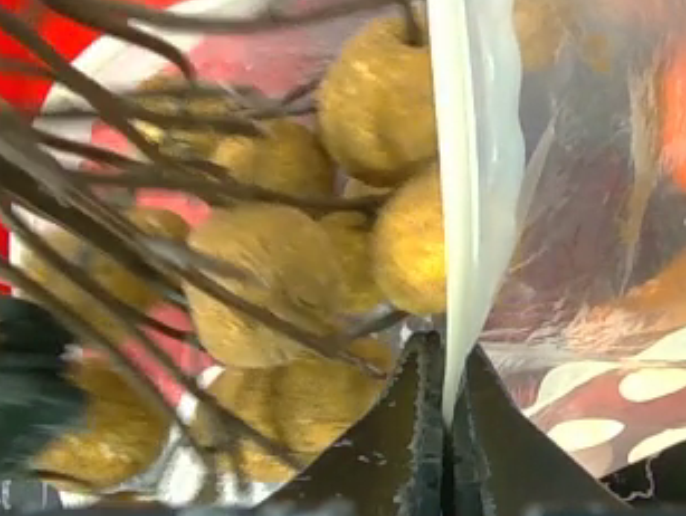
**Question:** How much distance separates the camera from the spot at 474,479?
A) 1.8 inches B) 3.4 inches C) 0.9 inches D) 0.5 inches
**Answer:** B

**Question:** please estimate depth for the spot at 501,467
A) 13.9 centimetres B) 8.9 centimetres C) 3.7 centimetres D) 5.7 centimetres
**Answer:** B

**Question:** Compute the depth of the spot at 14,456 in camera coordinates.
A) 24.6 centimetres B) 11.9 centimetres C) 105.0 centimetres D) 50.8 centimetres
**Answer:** B

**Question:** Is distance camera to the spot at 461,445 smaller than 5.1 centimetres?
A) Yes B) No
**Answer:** B

